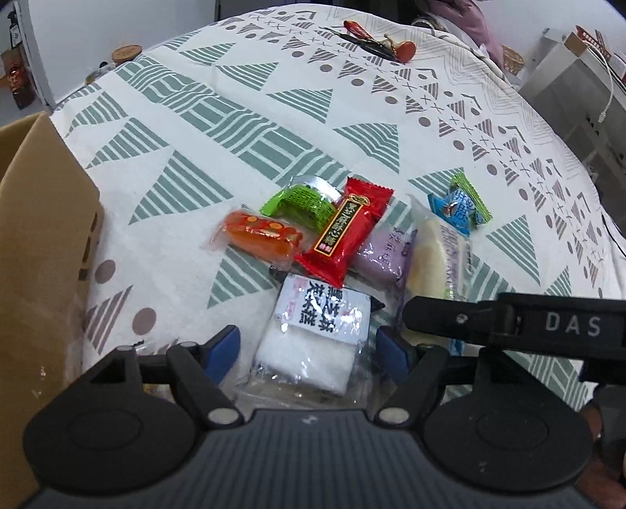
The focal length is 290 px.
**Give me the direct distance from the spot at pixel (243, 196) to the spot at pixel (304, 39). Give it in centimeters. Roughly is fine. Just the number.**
32

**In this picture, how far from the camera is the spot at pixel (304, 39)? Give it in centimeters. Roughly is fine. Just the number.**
34

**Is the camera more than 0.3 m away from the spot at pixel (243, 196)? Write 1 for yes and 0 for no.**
0

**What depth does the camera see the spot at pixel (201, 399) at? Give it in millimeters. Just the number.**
65

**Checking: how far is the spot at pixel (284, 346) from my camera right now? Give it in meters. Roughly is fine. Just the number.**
0.14

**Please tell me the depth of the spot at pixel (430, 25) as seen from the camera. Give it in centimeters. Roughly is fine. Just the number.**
48

